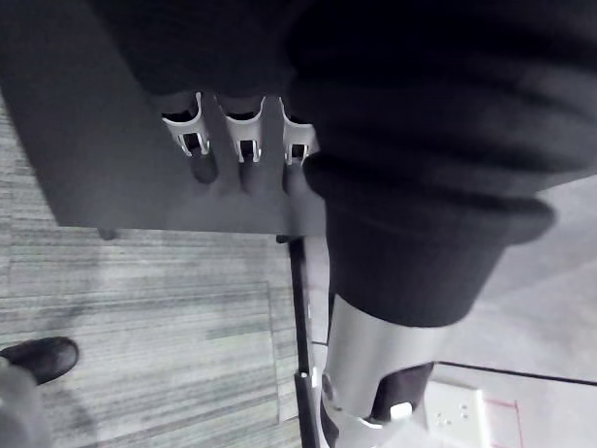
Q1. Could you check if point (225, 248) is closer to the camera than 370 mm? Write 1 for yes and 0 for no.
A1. 0

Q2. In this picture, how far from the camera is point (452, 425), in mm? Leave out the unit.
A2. 455

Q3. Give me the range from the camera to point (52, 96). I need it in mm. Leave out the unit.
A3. 145

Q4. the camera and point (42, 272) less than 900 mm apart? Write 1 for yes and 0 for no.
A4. 1

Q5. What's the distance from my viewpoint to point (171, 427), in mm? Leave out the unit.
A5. 530

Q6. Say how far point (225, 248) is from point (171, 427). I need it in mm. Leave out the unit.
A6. 343

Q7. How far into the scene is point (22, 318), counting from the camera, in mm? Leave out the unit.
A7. 446

